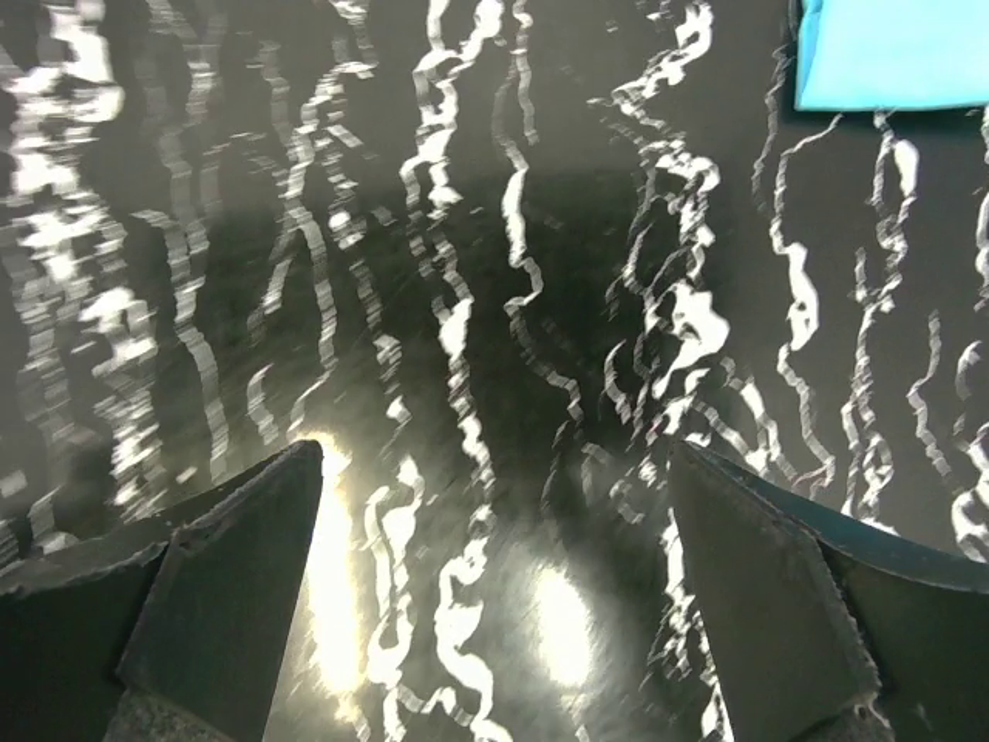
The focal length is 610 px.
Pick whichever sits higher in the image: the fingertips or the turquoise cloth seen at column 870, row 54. the turquoise cloth seen at column 870, row 54
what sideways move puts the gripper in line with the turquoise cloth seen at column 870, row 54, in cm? right 18.0
